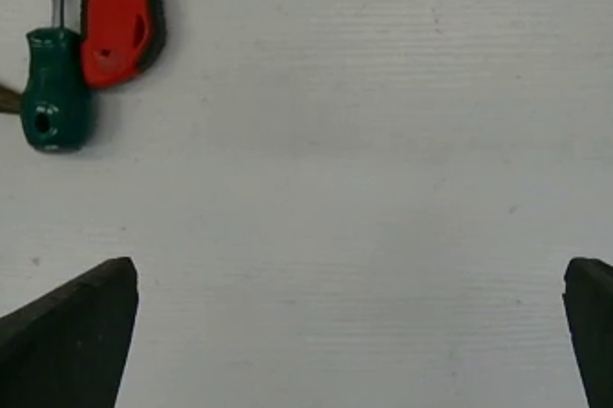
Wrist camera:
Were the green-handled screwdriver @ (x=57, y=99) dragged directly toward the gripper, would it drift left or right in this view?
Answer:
right
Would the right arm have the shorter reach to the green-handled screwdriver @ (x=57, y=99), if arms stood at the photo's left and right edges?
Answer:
no
